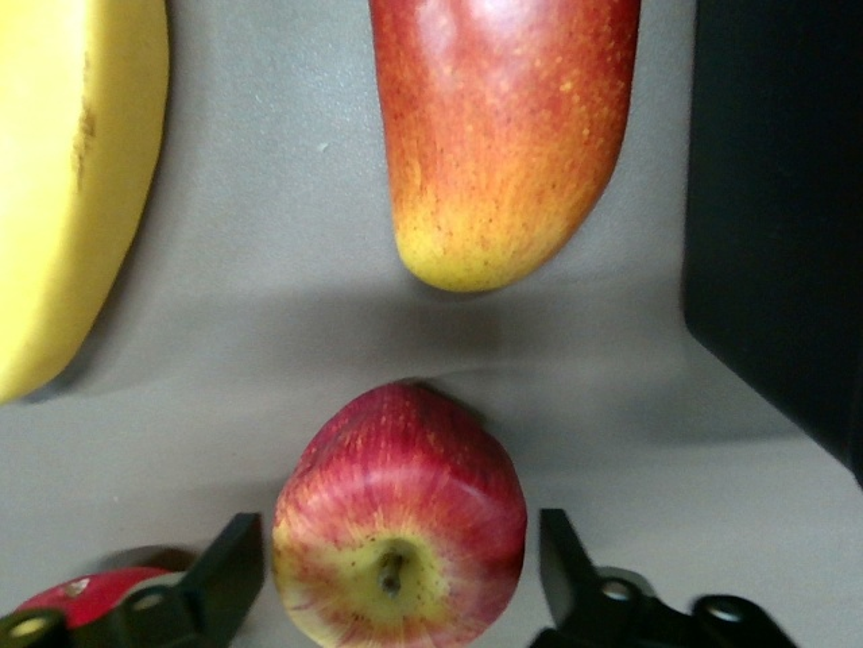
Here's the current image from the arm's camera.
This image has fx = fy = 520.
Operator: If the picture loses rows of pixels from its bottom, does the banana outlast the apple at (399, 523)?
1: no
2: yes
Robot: 2
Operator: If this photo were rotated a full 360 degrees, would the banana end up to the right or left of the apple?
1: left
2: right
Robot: 1
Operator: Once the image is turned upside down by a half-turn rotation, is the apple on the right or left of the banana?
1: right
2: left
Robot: 2
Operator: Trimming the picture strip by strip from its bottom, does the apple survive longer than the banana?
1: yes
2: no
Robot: 2
